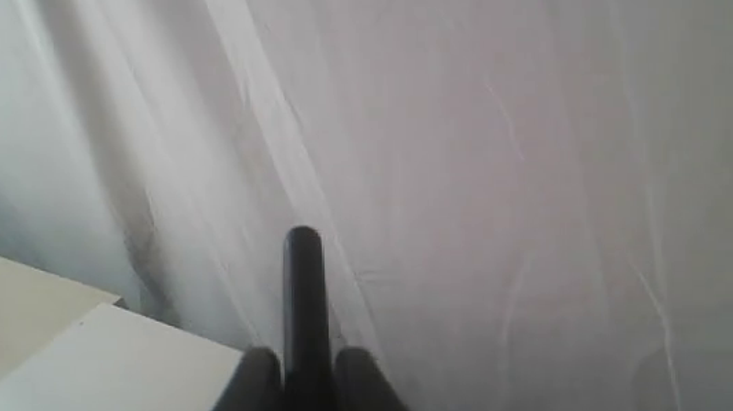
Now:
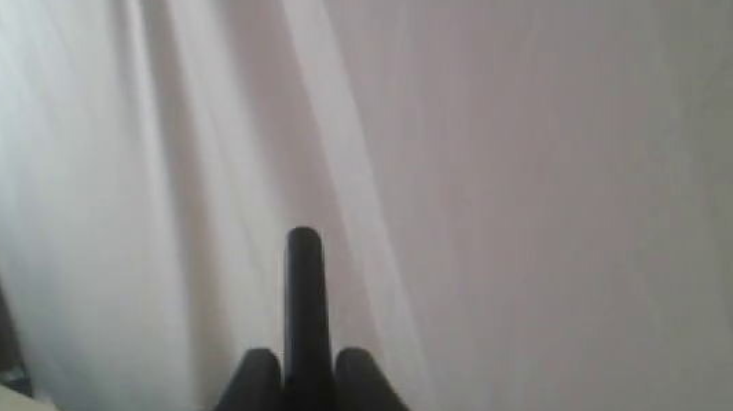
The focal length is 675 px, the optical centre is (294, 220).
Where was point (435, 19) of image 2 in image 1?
out of view
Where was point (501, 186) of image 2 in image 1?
[374, 3]
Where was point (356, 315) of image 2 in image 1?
[253, 143]
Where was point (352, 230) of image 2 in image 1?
[239, 57]
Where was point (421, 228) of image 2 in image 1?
[303, 52]
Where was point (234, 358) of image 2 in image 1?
[146, 191]
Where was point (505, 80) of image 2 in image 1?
out of view
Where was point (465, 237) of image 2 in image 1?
[345, 58]
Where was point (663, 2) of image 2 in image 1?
out of view
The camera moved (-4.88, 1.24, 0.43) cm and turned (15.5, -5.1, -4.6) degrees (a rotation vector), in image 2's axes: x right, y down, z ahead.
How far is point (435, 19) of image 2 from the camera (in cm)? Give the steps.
Match in image 1: out of view, so can't triangulate
Estimated depth ~ 55.9 cm
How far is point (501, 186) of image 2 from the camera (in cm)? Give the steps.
Match in image 1: (374, 3)
Lens distortion: small
Without the rotation = (374, 3) rotated by (-15.5, 5.1, 4.6) degrees = (440, 200)
Disparity in x = 440 - 501 = -61 px
Pixels from centre = 440 - 294 = 146 px
Depth = (focal length * move right - pixels from centre * move ahead) / disparity = (675 * (-4.88) - 146 * 0.43) / (-61) = (-3294 - 62.78) / (-61) = -3356.78 / (-61) = 55.0 cm
